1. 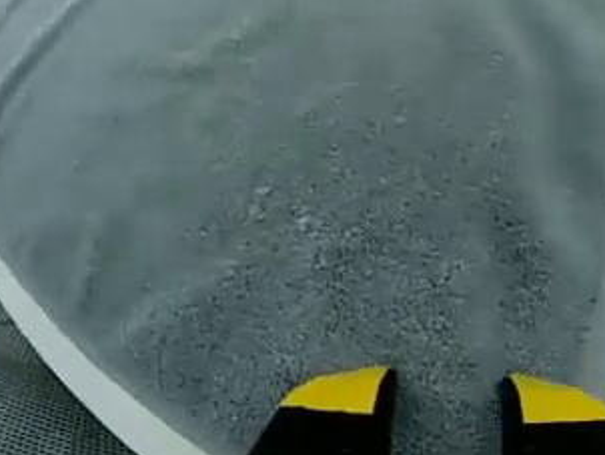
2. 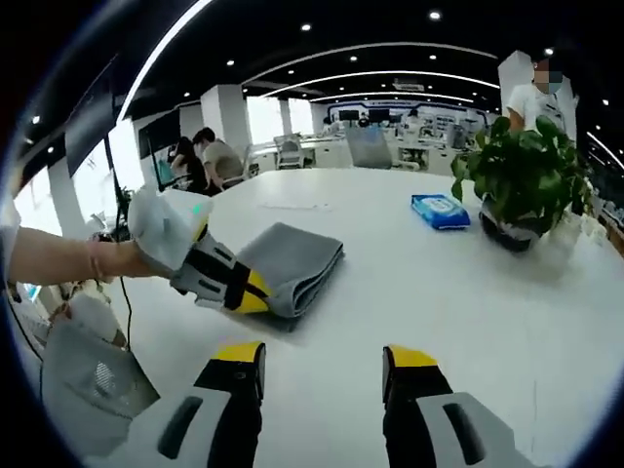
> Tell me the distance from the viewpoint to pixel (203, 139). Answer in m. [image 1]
0.175
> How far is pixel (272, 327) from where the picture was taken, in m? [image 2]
0.261
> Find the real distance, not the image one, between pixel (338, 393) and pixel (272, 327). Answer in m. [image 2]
0.128
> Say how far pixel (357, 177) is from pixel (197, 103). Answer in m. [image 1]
0.086
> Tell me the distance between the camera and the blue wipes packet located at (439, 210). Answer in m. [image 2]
0.441
